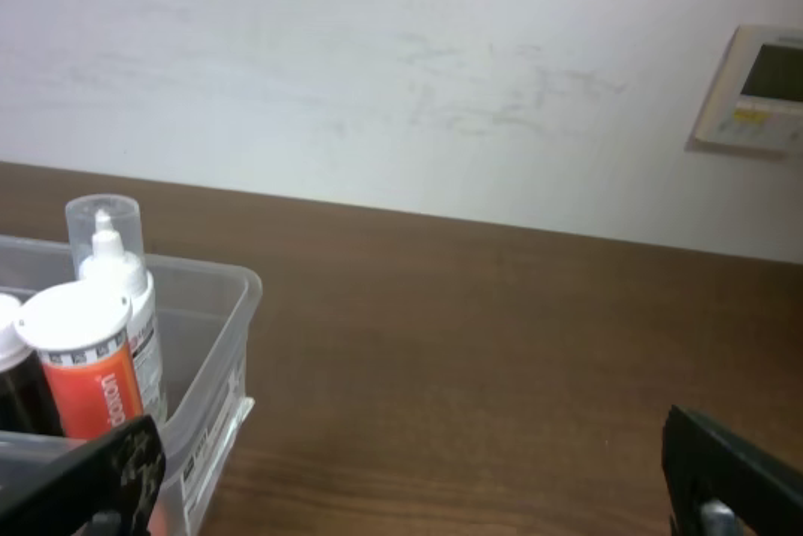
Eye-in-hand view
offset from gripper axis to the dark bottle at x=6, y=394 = 0.154 meters left, 0.055 meters down
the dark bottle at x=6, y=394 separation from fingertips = 0.182 meters
